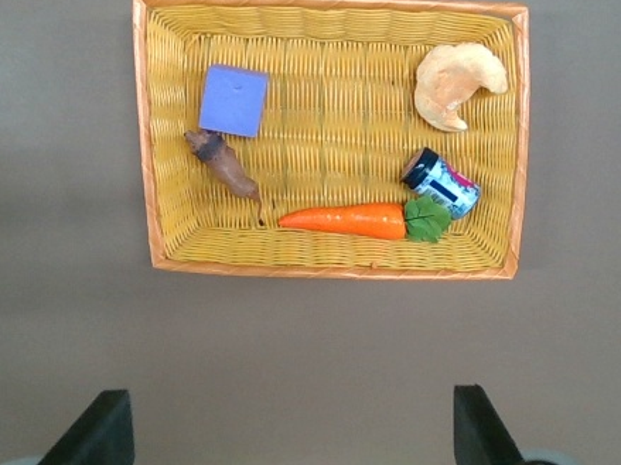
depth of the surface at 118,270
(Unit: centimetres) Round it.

Roughly 63cm.

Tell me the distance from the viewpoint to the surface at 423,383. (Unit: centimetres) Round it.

Roughly 65cm.

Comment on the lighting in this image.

The lighting is fairly even, and the basket and its contents are clearly visible.

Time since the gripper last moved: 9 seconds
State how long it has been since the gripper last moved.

It has been 9 seconds since the gripper last moved.

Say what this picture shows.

A yellow woven basket holding several small objects sits on a plain grey surface, with dark gripper fingers at the bottom edge of the view.

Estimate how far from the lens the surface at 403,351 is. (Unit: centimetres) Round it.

Roughly 64cm.

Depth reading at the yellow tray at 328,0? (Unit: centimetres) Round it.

Roughly 48cm.

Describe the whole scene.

A rectangular yellow wicker basket with an orange-brown rim rests on a grey surface, seen from above. Inside are a blue-purple block, a brown toy that looks like a mouse or rat, a carrot with a green top, a crescent-shaped pastry-like item and a small blue container with a black lid. Two dark gripper fingers show at the bottom of the image.

